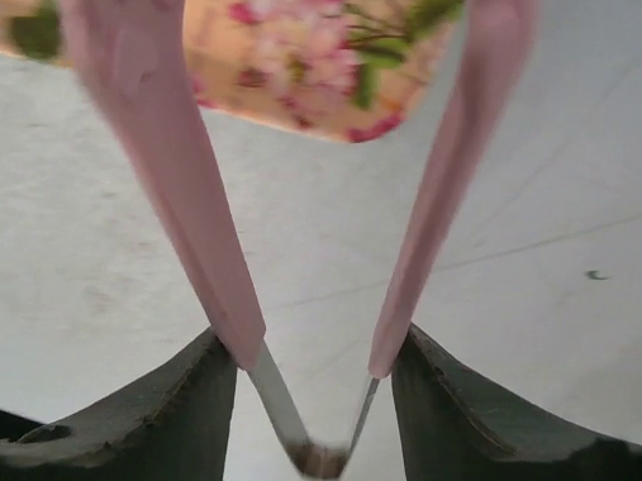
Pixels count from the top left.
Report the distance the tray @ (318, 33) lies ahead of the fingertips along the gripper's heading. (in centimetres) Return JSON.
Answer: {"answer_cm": 8.7}
